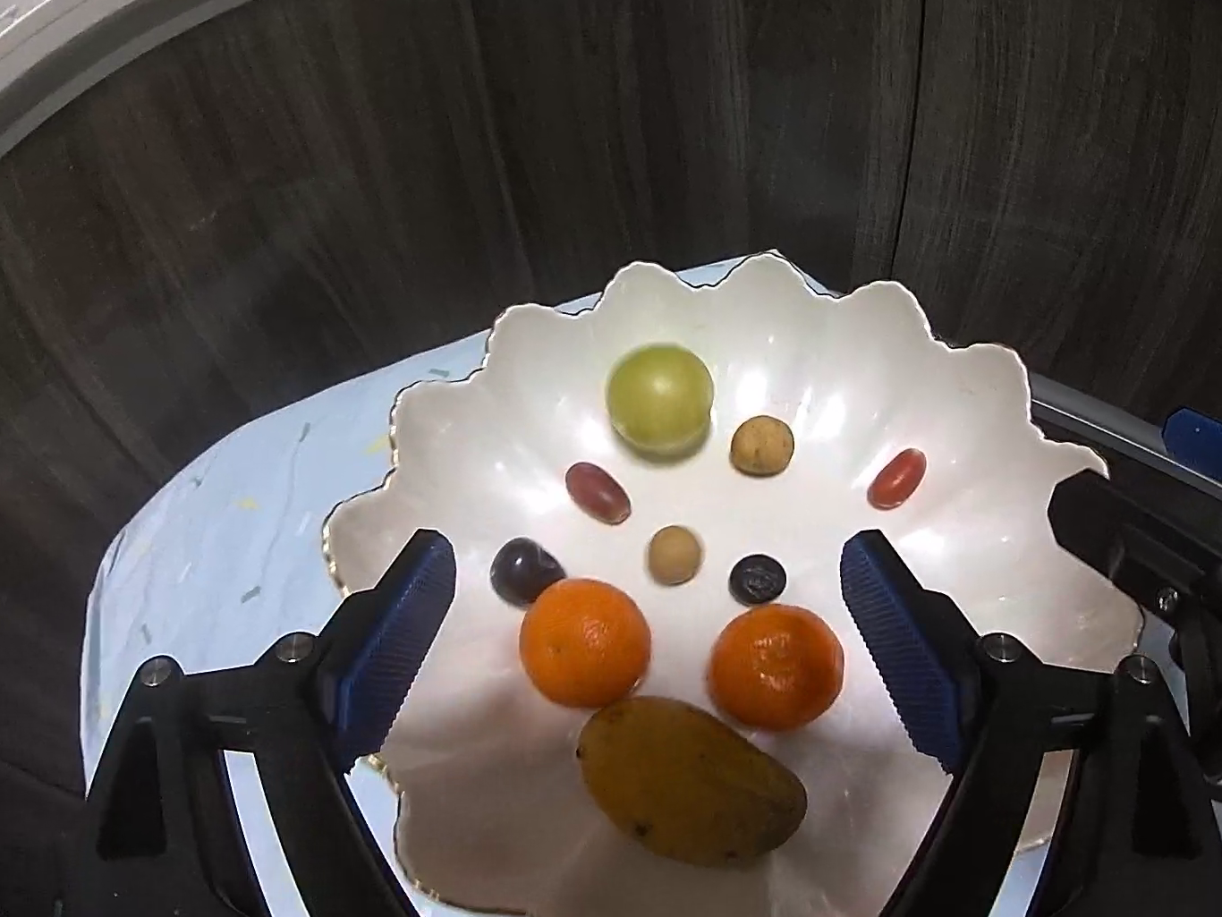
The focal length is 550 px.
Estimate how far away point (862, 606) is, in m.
0.10
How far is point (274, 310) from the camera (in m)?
0.37
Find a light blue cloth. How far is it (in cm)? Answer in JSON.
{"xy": [218, 568], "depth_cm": 23.0}
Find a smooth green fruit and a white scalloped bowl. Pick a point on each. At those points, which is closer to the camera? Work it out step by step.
Smooth green fruit: pixel (661, 386), depth ≈ 23.3 cm
White scalloped bowl: pixel (497, 827), depth ≈ 12.5 cm
Depths: 12.5 < 23.3
Answer: white scalloped bowl
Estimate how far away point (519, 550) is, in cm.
20.1
